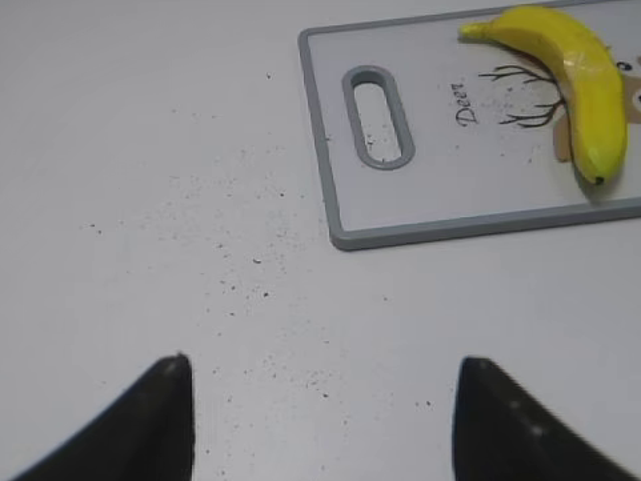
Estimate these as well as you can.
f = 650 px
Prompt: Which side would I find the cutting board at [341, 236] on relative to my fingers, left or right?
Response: right

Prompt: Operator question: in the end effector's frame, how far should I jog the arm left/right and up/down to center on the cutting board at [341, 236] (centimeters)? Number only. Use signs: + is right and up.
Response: (1.5, -7.3)

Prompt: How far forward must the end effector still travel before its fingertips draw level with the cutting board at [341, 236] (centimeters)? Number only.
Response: 28.2

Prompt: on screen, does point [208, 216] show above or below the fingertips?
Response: above

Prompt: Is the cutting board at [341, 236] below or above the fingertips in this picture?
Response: above

